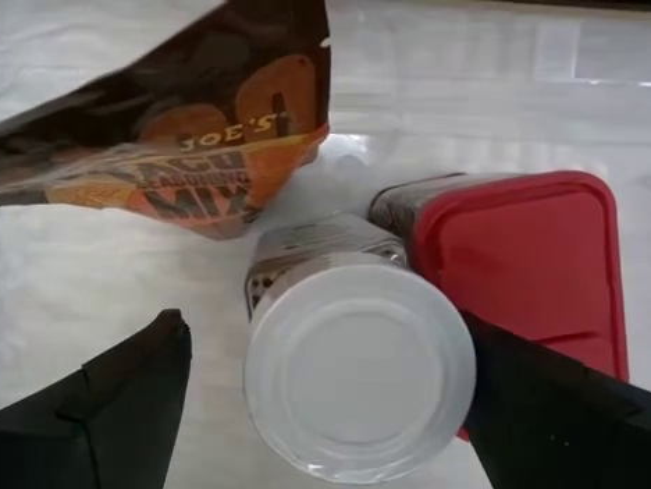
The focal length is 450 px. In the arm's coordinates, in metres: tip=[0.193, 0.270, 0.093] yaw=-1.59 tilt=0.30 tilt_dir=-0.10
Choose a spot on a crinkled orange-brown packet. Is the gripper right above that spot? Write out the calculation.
Crinkled orange-brown packet: pixel (157, 140)
Where the gripper would land: (314, 333)
Gap right in the picture ~ -0.031 m
Gap up in the picture ~ 0.041 m
Picture right, in the arm's axes = (cos(yaw), sin(yaw)) = (cos(-1.59), sin(-1.59)) = (-0.019, -1.000)
Picture up, in the arm's axes = (-sin(yaw), cos(yaw)) = (1.000, -0.019)
Move = gap right * picture right + gap up * picture up = -0.031 * (-0.019, -1.000) + 0.041 * (1.000, -0.019) = (0.042, 0.030) m
New position = tip + move = (0.193, 0.270) + (0.042, 0.030) = (0.235, 0.300) m
Distance to move = sqrt(0.042**2 + 0.030**2) = 0.052 m
Lined up (within 0.02 m)? 0.052 >= 0.02, so no
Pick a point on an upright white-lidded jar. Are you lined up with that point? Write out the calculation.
Upright white-lidded jar: pixel (359, 362)
Where the gripper would land: (314, 333)
Gap right in the picture ~ 0.005 m
Gap up in the picture ~ 0.001 m
Picture right, in the arm's axes = (cos(yaw), sin(yaw)) = (cos(-1.59), sin(-1.59)) = (-0.019, -1.000)
Picture up, in the arm's axes = (-sin(yaw), cos(yaw)) = (1.000, -0.019)
Move = gap right * picture right + gap up * picture up = 0.005 * (-0.019, -1.000) + 0.001 * (1.000, -0.019) = (0.001, -0.005) m
New position = tip + move = (0.193, 0.270) + (0.001, -0.005) = (0.194, 0.265) m
Distance to move = sqrt(0.001**2 + (-0.005)**2) = 0.005 m
Lined up (within 0.02 m)? 0.005 < 0.02, so yes
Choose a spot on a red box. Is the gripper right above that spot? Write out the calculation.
Red box: pixel (526, 258)
Where the gripper would land: (314, 333)
Gap right in the picture ~ 0.051 m
Gap up in the picture ~ 0.019 m
Picture right, in the arm's axes = (cos(yaw), sin(yaw)) = (cos(-1.59), sin(-1.59)) = (-0.019, -1.000)
Picture up, in the arm's axes = (-sin(yaw), cos(yaw)) = (1.000, -0.019)
Move = gap right * picture right + gap up * picture up = 0.051 * (-0.019, -1.000) + 0.019 * (1.000, -0.019) = (0.018, -0.051) m
New position = tip + move = (0.193, 0.270) + (0.018, -0.051) = (0.211, 0.219) m
Distance to move = sqrt(0.018**2 + (-0.051)**2) = 0.054 m
Lined up (within 0.02 m)? 0.054 >= 0.02, so no
